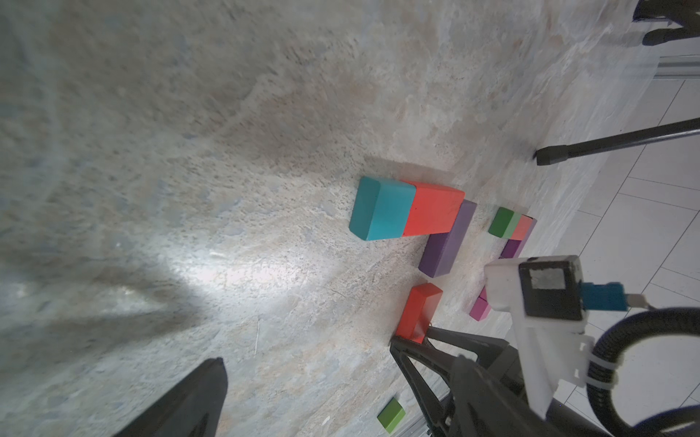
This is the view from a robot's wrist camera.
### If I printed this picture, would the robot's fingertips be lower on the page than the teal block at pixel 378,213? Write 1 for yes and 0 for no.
1.

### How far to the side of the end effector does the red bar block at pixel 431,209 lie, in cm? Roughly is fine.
It's 6 cm right.

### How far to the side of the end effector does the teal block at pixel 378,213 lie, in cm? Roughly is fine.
It's 2 cm right.

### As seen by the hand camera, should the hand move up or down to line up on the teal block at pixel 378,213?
Nudge it up.

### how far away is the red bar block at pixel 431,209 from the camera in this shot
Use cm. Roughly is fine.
15 cm from the camera.

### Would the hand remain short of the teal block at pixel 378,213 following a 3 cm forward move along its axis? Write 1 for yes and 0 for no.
1

